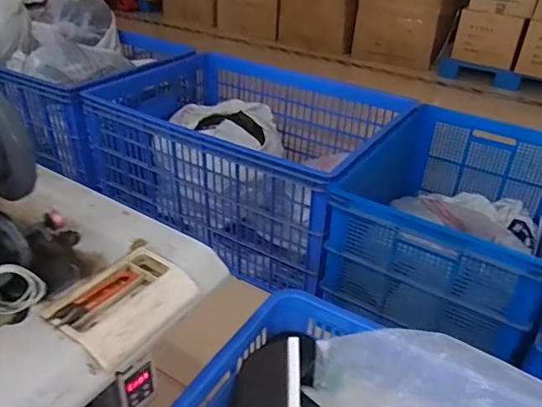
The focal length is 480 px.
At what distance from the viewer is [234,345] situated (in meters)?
0.67

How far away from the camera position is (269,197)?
1.47m

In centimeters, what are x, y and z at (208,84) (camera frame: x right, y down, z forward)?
(-30.9, -59.1, 236.1)

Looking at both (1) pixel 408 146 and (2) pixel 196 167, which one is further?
(1) pixel 408 146

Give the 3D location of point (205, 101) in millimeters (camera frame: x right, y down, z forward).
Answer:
(-327, -510, 2373)

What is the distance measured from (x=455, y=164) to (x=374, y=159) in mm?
510

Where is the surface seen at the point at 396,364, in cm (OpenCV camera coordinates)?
(17.5, 22.5, 66.5)

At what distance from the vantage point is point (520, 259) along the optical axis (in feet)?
3.55

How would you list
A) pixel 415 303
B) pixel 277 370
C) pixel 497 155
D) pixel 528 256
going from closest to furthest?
1. pixel 277 370
2. pixel 528 256
3. pixel 415 303
4. pixel 497 155

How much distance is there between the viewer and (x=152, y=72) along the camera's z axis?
2.02 metres

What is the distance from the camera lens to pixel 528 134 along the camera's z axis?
1.66 metres

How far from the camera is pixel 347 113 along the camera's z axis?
2081 millimetres

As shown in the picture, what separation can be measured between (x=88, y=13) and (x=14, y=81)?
51.4 cm

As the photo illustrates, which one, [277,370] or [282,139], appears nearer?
[277,370]

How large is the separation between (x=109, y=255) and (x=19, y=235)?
0.11m

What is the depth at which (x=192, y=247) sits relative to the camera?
62.5 centimetres

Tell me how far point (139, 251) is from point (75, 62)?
1652mm

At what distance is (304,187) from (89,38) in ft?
5.36

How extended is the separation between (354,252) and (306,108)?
1003mm

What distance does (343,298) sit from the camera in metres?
1.40

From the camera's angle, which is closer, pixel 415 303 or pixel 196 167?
pixel 415 303

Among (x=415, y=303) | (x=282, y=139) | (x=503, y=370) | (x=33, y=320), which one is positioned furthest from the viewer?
(x=282, y=139)

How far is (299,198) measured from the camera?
1.36m
